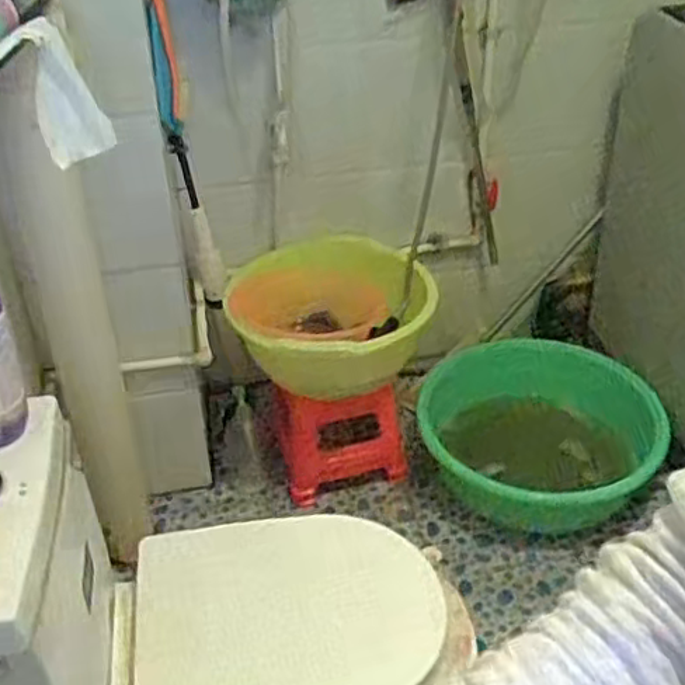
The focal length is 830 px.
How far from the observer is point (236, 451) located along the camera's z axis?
207.2 cm

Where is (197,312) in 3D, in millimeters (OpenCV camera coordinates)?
(-332, -69, 1889)

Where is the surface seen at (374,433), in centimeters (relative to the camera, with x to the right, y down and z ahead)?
(8.3, 23.9, 220.5)

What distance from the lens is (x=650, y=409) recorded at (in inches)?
80.35

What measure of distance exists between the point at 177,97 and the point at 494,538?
47.68 inches

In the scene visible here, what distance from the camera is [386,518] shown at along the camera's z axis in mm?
2000

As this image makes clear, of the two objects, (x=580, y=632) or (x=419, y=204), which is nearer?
(x=580, y=632)

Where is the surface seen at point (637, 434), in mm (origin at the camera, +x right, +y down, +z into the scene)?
(709, 220, 2008)

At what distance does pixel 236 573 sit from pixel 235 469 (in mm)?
849

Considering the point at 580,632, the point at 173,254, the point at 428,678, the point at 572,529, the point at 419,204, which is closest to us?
the point at 580,632

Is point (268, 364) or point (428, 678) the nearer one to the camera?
point (428, 678)

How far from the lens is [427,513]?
6.489 feet

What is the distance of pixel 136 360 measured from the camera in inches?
71.61

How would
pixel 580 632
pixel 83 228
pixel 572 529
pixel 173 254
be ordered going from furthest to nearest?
pixel 572 529 → pixel 173 254 → pixel 83 228 → pixel 580 632

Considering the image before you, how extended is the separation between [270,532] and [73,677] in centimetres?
34.1

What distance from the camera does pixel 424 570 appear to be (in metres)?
1.25

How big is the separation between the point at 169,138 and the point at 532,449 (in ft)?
3.72

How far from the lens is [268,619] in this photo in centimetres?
119.5

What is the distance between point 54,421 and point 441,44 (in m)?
1.31

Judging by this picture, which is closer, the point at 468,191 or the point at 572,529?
the point at 572,529

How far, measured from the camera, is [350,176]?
2025 mm

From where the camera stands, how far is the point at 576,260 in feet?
7.83

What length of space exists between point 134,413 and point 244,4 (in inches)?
36.98
